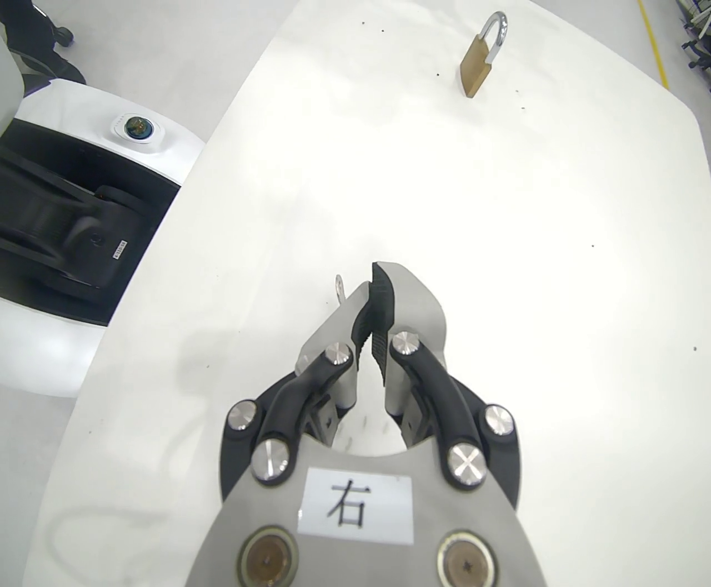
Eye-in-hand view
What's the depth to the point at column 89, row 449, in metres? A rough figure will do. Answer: 0.14 m.
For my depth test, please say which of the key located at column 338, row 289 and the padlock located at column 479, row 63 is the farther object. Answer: The padlock.
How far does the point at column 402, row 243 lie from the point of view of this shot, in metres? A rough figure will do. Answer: 0.20 m.
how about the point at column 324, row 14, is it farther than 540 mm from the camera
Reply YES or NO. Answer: NO.
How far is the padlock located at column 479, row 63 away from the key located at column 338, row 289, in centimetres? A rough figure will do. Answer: 26 cm.
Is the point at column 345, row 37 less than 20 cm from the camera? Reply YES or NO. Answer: NO.
